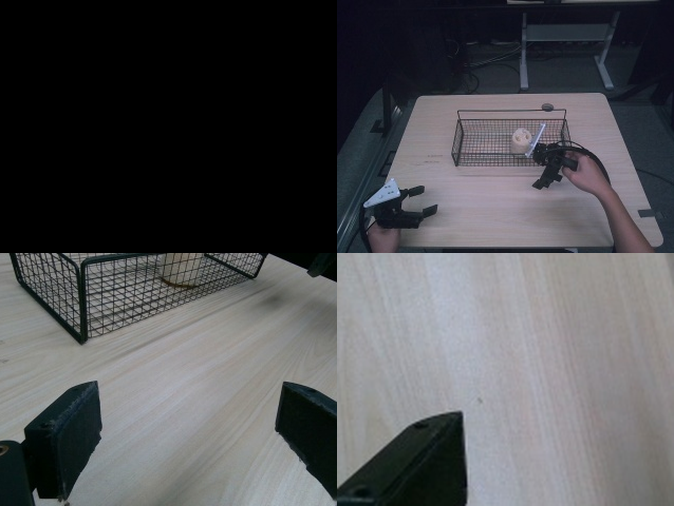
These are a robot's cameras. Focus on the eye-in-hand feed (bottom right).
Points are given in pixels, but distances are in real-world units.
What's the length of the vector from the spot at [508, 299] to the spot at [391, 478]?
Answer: 12.2 centimetres.
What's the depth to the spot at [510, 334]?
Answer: 17.9 centimetres.
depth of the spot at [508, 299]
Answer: 18.1 centimetres.
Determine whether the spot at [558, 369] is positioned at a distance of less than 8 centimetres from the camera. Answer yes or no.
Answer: No.
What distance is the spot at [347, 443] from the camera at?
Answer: 19.5 centimetres.
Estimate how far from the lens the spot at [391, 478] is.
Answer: 7.1 centimetres.
